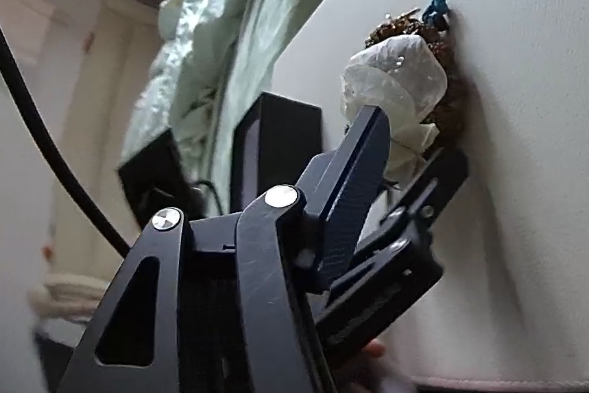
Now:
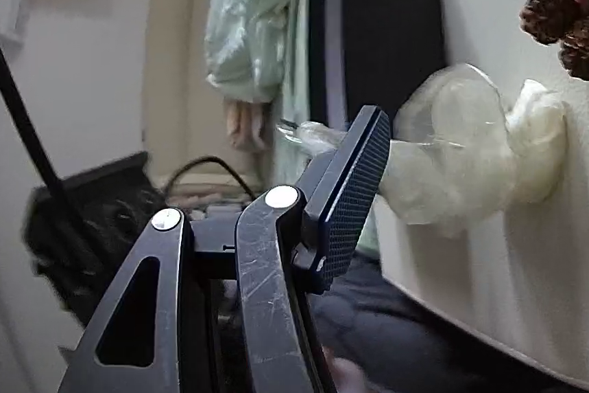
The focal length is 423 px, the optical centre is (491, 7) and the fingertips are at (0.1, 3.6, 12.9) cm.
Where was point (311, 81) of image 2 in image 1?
[231, 201]
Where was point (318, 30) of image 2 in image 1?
[243, 159]
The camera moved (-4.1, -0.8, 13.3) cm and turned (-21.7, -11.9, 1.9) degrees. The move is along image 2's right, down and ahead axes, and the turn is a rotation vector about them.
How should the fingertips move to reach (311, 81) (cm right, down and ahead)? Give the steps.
Same point in image 1: (231, 201)
Lens distortion: too large to triangulate
Depth by eye ≈ 27.5 cm
Right of the camera ≈ -12.6 cm
Down from the camera ≈ 5.2 cm
From the fingertips = (right, down, depth) − fingertips = (-12.6, 5.2, 27.5) − (0.1, 3.6, 12.9) = (-12.7, 1.6, 14.6) cm
Between the fingers? no
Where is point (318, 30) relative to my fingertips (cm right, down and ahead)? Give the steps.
Same point in image 1: (243, 159)
Lens distortion: too large to triangulate
Depth by eye ≈ 28.9 cm
Right of the camera ≈ -12.6 cm
Down from the camera ≈ 1.7 cm
From the fingertips = (right, down, depth) − fingertips = (-12.6, 1.7, 28.9) − (0.1, 3.6, 12.9) = (-12.7, -1.9, 16.0) cm
Between the fingers? no
